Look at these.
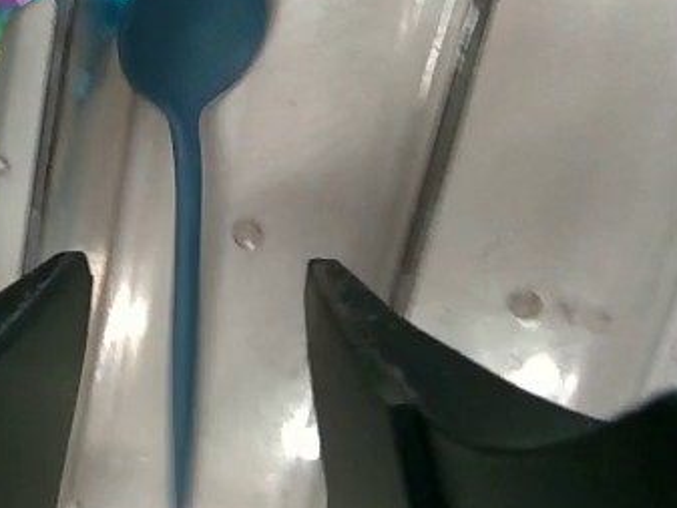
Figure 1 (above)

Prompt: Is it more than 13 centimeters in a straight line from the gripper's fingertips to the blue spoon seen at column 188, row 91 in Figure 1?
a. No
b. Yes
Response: a

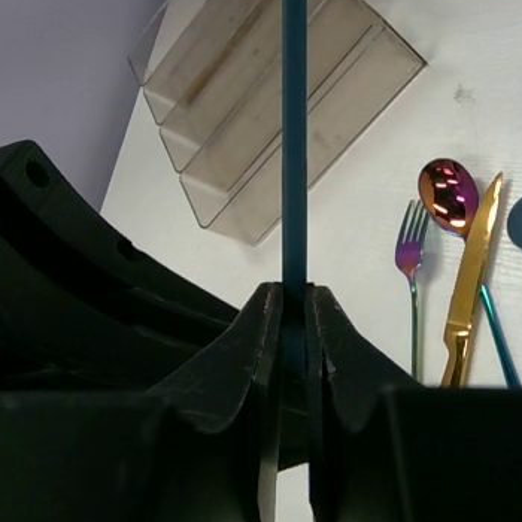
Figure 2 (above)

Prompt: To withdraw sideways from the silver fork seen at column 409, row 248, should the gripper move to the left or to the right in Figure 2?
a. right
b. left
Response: b

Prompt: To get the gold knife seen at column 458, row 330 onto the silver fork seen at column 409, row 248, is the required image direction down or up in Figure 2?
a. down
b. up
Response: b

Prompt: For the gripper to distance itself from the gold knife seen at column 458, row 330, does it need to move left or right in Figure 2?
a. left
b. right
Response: a

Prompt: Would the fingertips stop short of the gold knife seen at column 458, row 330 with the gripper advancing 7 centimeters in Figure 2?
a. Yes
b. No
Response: a

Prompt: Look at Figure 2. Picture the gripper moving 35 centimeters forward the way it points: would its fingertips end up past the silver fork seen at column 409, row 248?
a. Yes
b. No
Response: a

